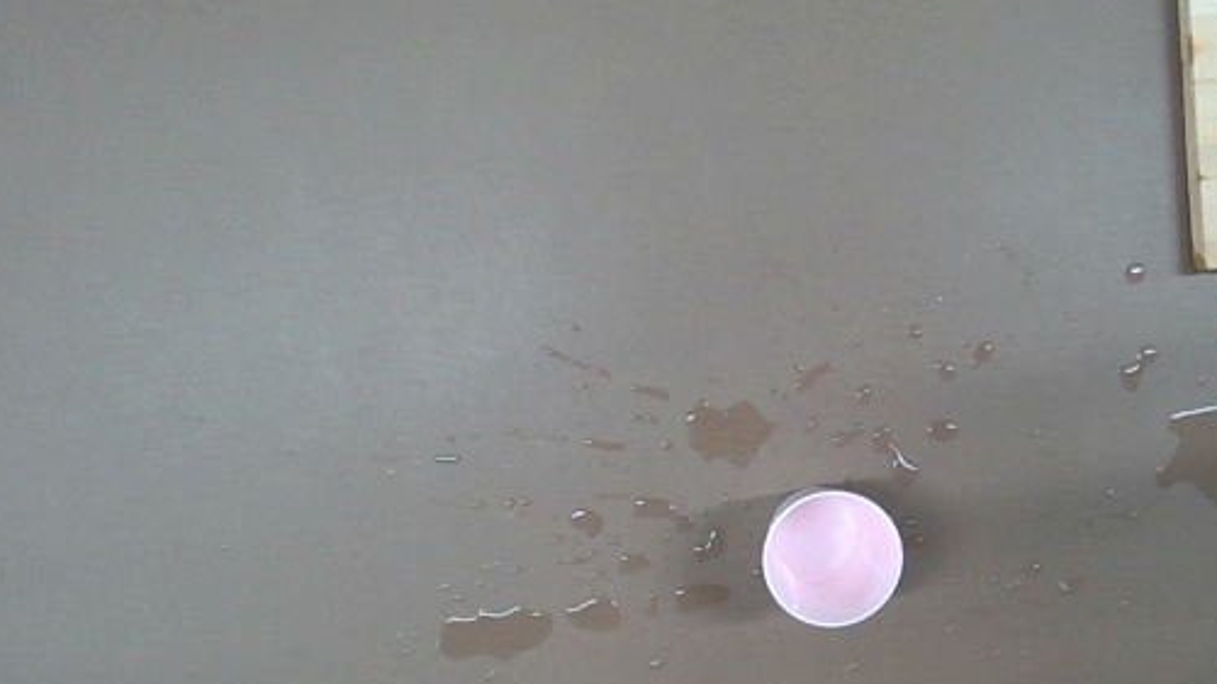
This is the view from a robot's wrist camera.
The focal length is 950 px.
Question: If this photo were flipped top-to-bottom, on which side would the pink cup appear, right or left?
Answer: right

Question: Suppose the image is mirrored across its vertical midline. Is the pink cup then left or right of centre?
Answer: left

